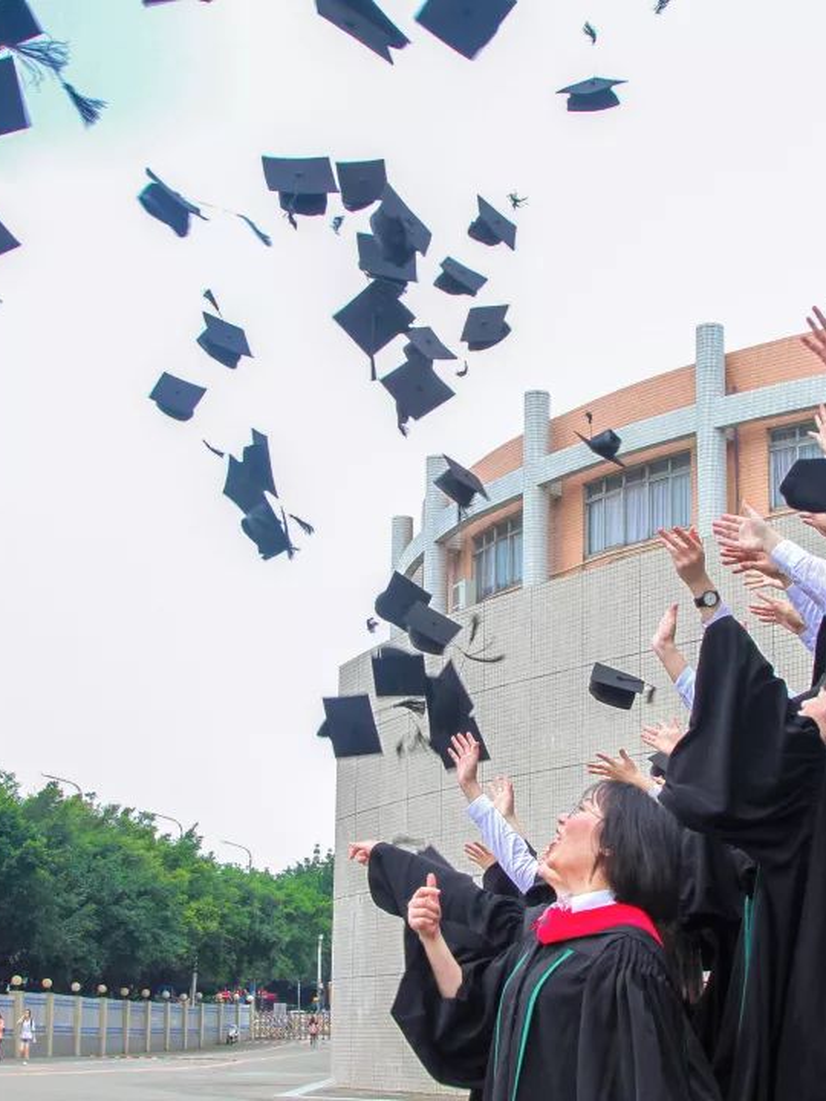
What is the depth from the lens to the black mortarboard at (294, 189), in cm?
767.2
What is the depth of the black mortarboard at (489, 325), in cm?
910.2
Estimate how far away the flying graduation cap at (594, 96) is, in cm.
746.9
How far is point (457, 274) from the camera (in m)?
7.949
